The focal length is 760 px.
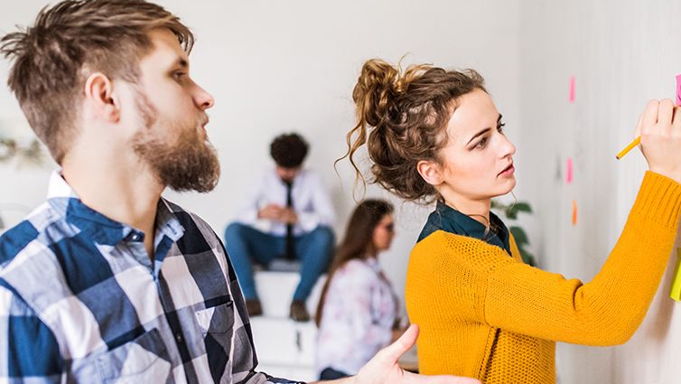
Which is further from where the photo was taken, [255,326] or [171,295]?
[255,326]

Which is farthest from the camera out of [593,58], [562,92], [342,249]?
[342,249]

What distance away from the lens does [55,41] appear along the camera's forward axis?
1135 mm

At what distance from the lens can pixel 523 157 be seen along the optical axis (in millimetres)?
4926

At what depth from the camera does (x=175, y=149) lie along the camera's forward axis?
1150mm

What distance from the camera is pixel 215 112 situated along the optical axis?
578cm

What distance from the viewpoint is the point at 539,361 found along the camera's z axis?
1.36m

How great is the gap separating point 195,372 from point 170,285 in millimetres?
140

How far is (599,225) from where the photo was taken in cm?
195

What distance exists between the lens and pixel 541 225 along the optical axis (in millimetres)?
3772

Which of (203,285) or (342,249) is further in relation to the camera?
(342,249)

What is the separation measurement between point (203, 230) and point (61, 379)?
0.42 metres

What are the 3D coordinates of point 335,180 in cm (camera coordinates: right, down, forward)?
(-4, -9, 582)

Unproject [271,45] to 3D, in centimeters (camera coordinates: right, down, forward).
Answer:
(-52, -110, 571)

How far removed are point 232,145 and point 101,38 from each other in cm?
470

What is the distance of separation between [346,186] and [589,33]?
3640 millimetres

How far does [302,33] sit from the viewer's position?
567 centimetres

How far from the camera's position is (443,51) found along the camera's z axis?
5487 millimetres

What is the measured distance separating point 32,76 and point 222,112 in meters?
4.67

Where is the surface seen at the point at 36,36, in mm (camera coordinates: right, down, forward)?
(-463, -237, 1147)

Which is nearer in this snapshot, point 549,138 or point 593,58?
point 593,58

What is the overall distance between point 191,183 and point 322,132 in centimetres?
450

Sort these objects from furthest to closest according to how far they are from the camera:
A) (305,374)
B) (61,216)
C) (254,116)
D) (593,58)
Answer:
(254,116)
(305,374)
(593,58)
(61,216)
